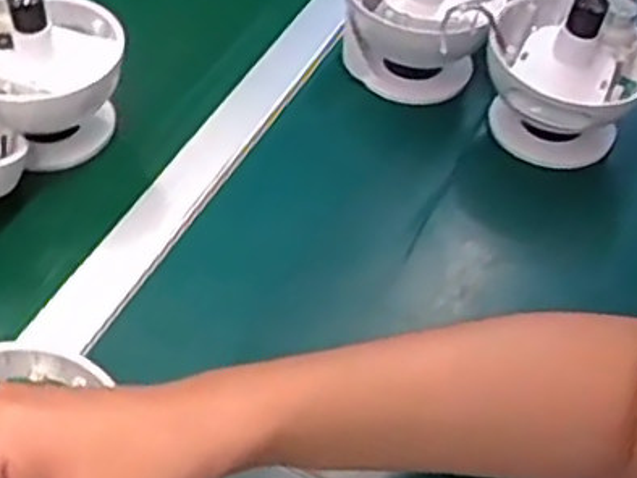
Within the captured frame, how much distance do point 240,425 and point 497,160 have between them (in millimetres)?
393

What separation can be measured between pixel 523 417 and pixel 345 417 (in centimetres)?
9.6

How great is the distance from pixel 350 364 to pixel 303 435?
0.125 feet

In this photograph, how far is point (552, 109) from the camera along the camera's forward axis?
649mm

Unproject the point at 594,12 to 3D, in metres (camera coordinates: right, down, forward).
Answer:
(0.185, -0.152, 0.646)

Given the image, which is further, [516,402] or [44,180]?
[44,180]

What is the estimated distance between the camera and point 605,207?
72.0 centimetres

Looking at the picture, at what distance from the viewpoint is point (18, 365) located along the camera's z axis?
486 millimetres

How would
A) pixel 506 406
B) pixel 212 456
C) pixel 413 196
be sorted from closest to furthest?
1. pixel 212 456
2. pixel 506 406
3. pixel 413 196

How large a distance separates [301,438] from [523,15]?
404 mm

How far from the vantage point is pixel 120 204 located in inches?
27.90

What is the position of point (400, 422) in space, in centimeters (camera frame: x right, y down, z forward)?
(3.7, 8.4, 43.8)

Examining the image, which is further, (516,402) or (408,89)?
(408,89)

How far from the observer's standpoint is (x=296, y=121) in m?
0.725

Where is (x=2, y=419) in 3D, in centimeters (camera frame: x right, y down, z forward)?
(-11.9, 6.8, 35.8)

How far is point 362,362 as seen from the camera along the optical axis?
0.430 meters

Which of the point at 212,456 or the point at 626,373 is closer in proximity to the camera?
the point at 212,456

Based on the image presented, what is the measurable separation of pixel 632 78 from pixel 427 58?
5.78 inches

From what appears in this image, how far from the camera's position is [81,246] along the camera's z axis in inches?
27.71

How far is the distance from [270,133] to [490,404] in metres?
0.324

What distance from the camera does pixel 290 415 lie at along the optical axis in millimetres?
404

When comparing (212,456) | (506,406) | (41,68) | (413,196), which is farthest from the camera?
(413,196)

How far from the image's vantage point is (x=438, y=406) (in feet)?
1.460
